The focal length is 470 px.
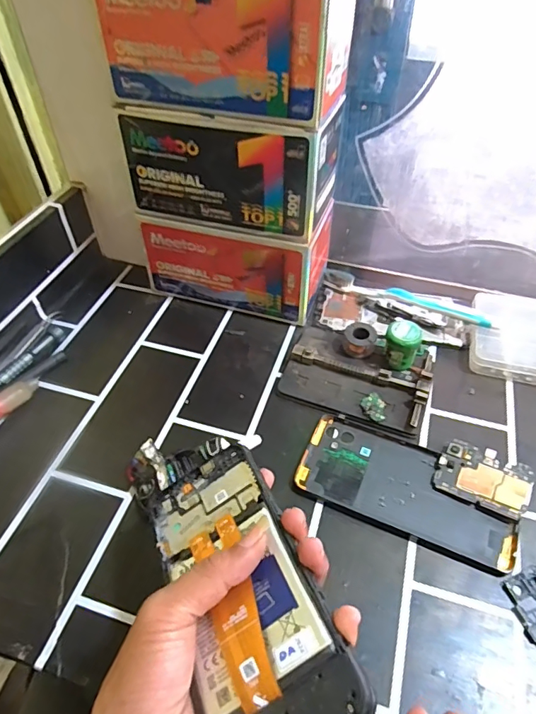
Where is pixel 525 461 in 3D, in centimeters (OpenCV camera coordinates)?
(20.8, 8.4, 37.8)

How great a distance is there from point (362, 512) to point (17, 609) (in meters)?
0.244

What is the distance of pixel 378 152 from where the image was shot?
441 millimetres

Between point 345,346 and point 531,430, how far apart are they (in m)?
0.175

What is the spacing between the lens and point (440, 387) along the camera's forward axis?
430mm

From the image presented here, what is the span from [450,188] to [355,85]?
130mm

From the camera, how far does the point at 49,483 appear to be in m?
0.365

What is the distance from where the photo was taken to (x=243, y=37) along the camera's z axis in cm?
32.3

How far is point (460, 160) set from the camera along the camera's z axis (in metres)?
0.425

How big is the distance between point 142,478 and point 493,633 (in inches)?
10.20

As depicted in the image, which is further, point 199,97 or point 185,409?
point 185,409

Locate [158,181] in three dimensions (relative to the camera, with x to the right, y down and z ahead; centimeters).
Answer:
(-9.9, -15.7, 42.0)

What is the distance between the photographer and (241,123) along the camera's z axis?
14.29 inches

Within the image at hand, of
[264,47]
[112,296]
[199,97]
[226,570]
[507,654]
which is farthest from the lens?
[112,296]

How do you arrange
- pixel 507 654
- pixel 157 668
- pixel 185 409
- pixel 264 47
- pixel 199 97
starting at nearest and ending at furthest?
pixel 157 668
pixel 507 654
pixel 264 47
pixel 199 97
pixel 185 409

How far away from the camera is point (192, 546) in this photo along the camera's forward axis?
0.259 meters

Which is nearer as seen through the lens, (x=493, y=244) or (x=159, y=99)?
(x=159, y=99)

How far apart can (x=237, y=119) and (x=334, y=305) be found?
0.215 metres

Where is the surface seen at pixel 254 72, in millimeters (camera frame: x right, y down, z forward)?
(-10, -203, 334)

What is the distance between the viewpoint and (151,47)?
343 millimetres

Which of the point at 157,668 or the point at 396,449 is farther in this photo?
the point at 396,449

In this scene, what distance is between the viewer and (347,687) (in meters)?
0.187

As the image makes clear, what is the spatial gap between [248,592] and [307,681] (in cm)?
4.7
